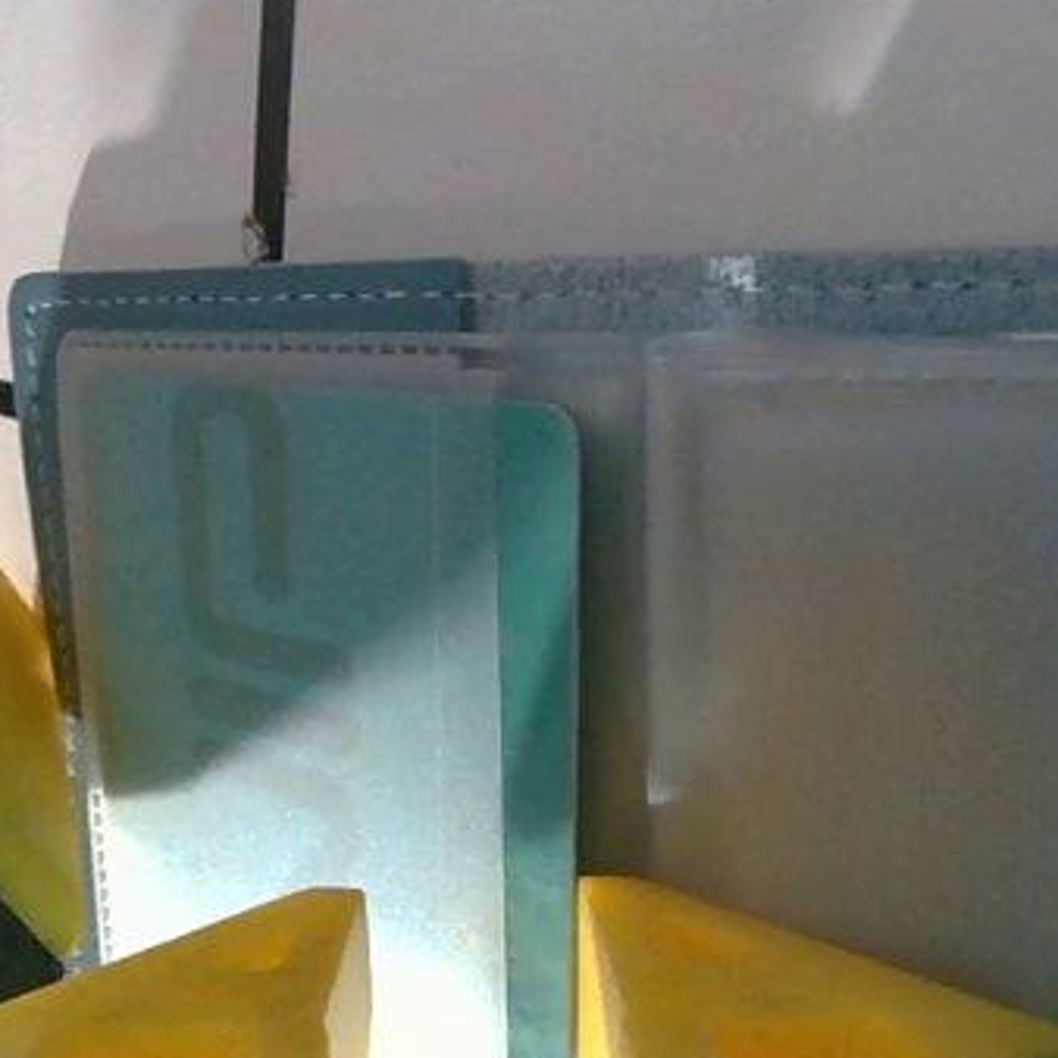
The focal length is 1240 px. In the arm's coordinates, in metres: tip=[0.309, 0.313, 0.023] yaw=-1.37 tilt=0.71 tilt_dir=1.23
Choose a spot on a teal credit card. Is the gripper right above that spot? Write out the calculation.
Teal credit card: at (289, 636)
Going straight down, the gripper lands at: (516, 915)
Gap right in the image: about -0.022 m
Gap up in the image: about 0.021 m
Image right, in the arm's axes = (cos(yaw), sin(yaw)) = (cos(-1.37), sin(-1.37)) = (0.199, -0.980)
Image up, in the arm's axes = (-sin(yaw), cos(yaw)) = (0.980, 0.199)
Move = gap right * image right + gap up * image up = -0.022 * (0.199, -0.980) + 0.021 * (0.980, 0.199) = (0.016, 0.026) m
Target = tip + move = (0.309, 0.313) + (0.016, 0.026) = (0.325, 0.339) m
Distance to move = sqrt(0.016^2 + 0.026^2) = 0.031 m
Lined up (within 0.02 m)? 0.031 >= 0.02, so no
